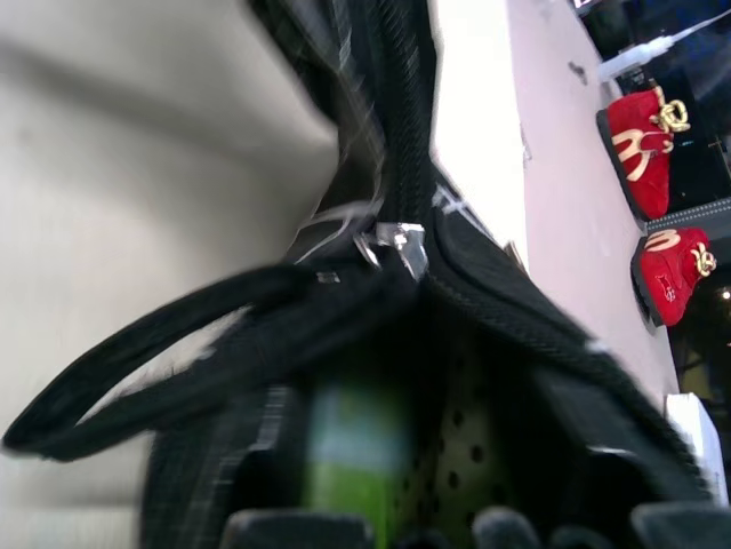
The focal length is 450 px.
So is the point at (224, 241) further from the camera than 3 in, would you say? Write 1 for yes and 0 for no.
1

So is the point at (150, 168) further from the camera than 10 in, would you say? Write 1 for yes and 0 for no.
0

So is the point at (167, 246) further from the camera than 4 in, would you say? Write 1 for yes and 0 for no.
1

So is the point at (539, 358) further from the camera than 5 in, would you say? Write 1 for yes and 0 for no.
0

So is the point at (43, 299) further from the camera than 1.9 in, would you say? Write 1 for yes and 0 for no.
1

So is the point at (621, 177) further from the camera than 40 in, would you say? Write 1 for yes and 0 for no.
0

